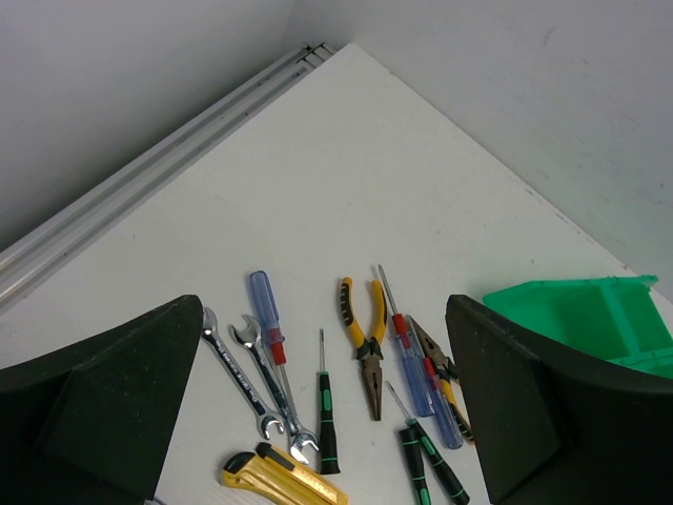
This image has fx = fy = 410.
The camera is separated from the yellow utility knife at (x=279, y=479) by 0.371 meters.
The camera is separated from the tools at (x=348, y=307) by 0.472 meters.
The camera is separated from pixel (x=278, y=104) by 0.587 meters.
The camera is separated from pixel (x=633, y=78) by 0.569 meters.
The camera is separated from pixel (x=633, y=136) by 0.615 meters.
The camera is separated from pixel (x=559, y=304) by 0.615 meters.
